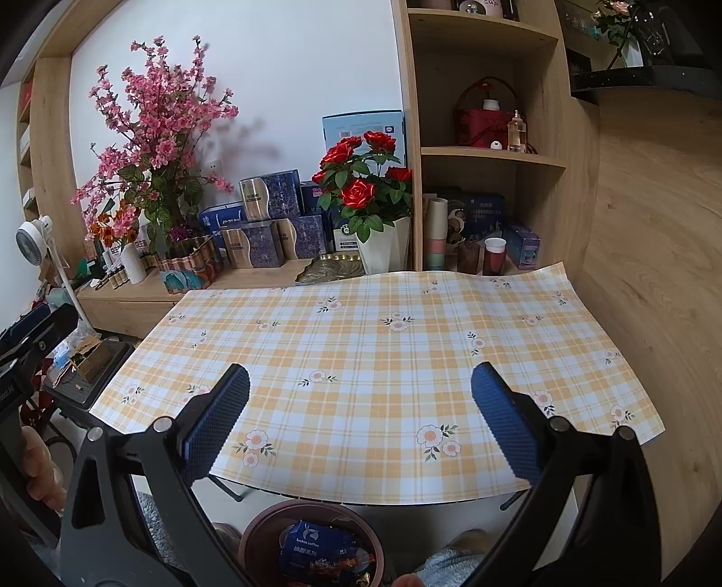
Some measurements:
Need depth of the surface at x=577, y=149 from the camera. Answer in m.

0.498 metres.

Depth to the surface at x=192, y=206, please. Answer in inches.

41.8 inches.

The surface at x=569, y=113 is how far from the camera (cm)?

45.5 centimetres.

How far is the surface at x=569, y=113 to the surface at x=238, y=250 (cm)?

116.8 centimetres.

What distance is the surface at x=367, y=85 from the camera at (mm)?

799 millimetres.

